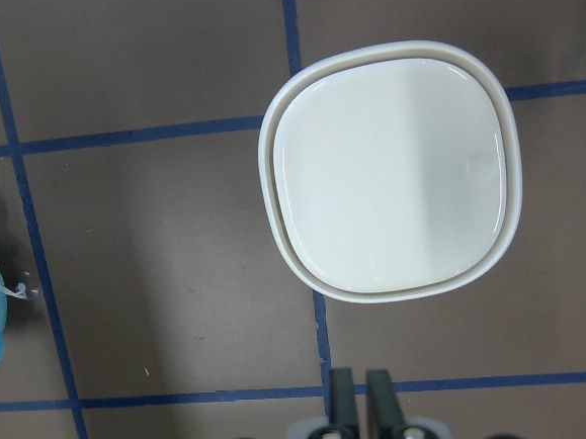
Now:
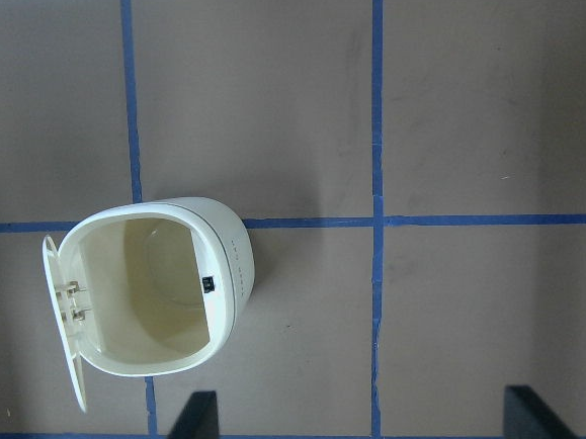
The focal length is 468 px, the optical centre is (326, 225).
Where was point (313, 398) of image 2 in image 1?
[534, 327]
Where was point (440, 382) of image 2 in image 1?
out of view
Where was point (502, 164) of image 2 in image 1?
out of view
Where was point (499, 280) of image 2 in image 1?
out of view
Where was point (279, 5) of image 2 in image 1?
out of view
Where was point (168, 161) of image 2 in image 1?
[337, 23]
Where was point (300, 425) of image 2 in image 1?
[516, 362]
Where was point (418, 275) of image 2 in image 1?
out of view
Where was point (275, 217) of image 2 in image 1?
hidden
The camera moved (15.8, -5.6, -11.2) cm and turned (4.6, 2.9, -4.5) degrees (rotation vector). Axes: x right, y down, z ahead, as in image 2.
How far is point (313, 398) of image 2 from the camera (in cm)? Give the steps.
Match in image 1: (534, 327)
Lens distortion: small
Without the rotation = (534, 327) rotated by (-4.6, -2.9, 4.5) degrees = (500, 380)
Shift in x = 500 - 313 = 187 px
Pixels from centre = 500 - 326 = 174 px
Depth = (focal length * move right - pixels from centre * move ahead) / shift = (468 * 15.8 - 174 * (-11.2)) / 187 = (7394.4 - (-1948.8)) / 187 = 9343.2 / 187 = 50.0 cm
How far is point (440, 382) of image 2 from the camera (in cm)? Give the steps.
Match in image 1: out of view, so can't triangulate
Estimated depth ≈ 49.1 cm
